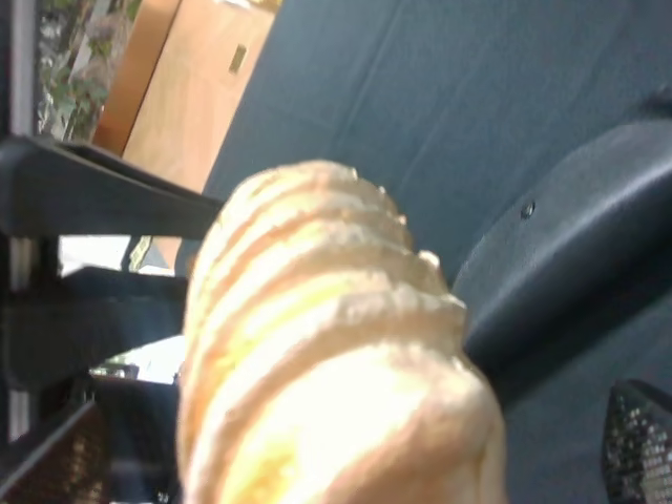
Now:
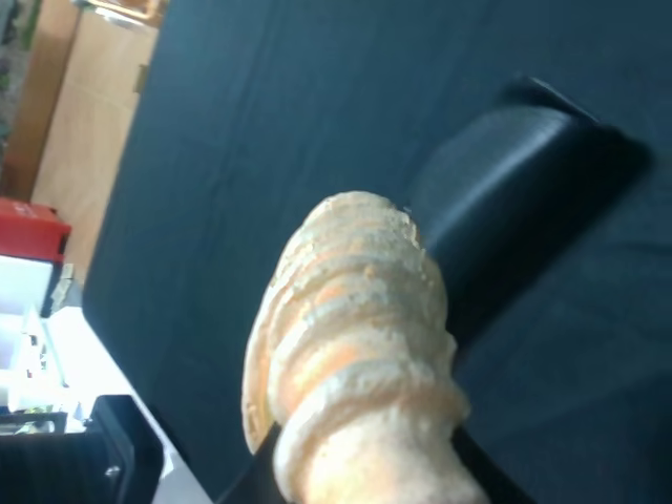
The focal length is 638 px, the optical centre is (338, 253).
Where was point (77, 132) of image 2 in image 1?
[170, 103]
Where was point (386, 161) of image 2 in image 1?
[507, 159]
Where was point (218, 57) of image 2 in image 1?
[339, 41]
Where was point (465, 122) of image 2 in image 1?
[599, 128]
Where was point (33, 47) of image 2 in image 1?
[136, 18]
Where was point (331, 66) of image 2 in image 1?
[457, 60]
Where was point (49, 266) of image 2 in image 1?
hidden
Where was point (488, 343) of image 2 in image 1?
[599, 353]
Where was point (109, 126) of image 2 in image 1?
[202, 100]
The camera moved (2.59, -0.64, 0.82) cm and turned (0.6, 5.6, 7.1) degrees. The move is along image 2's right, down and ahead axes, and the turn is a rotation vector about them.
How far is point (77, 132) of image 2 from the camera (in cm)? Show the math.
Same point in image 1: (170, 103)
Lens distortion: small
Corrected for the turn = (170, 103) rotated by (-0.6, -5.6, -7.1) degrees = (84, 132)
Parallax in x = 84 - 77 = 7 px, too small to triangulate
Depth ~ 309.2 cm
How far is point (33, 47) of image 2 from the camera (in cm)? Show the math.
Same point in image 1: (136, 18)
Lens distortion: small
Corrected for the turn = (136, 18) rotated by (-0.6, -5.6, -7.1) degrees = (37, 48)
Parallax in x = 37 - 33 = 4 px, too small to triangulate
Depth ~ 350.6 cm
